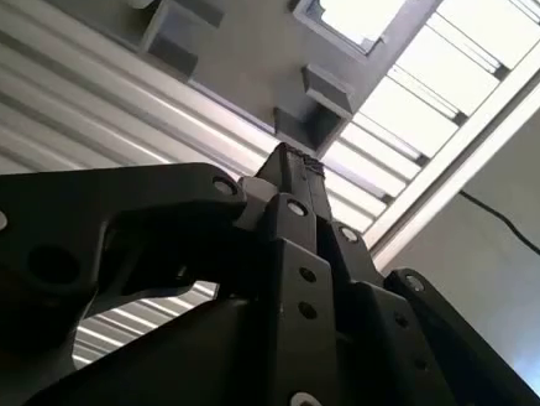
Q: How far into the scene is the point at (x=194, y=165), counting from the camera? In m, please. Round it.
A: 0.11 metres or so.
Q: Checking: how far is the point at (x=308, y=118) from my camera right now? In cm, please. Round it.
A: Around 33 centimetres.
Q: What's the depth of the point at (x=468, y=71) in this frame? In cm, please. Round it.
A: Around 32 centimetres.
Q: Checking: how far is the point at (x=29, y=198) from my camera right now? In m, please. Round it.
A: Its depth is about 0.08 metres.
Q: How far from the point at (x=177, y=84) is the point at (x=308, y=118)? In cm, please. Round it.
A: ~9 centimetres
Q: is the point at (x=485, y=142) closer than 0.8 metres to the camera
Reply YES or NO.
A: YES
